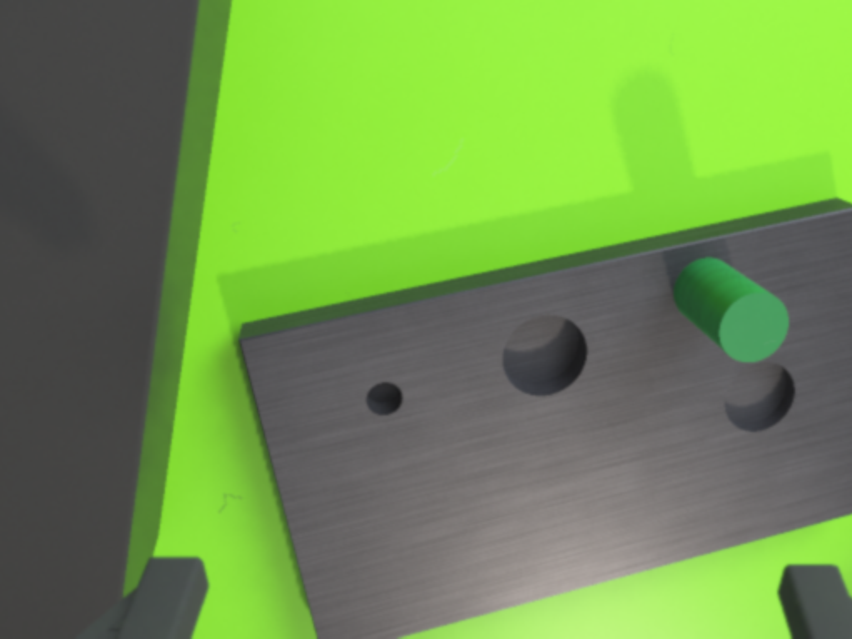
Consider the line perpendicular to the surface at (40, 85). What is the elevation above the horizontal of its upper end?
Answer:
90°
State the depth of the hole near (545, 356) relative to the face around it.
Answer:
8 millimeters
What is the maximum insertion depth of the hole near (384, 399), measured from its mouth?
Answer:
8 millimeters
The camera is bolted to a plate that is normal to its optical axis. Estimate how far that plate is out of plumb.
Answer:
67°
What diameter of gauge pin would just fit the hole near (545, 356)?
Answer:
24 millimeters
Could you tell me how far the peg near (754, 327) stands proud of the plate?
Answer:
28 millimeters
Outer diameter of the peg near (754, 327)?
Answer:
18 millimeters
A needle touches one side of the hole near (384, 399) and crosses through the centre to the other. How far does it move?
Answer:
10 millimeters
